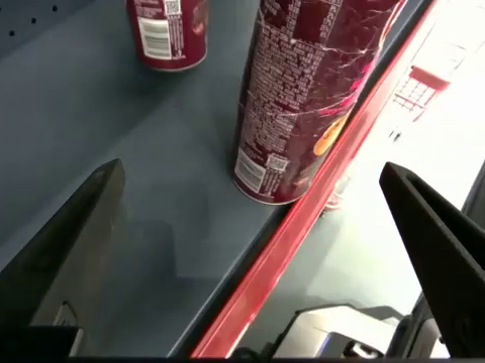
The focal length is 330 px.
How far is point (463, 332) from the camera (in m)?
0.084
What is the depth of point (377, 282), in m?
1.030
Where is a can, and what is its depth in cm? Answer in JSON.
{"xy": [168, 21], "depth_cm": 25.4}
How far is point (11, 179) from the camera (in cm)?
25.0
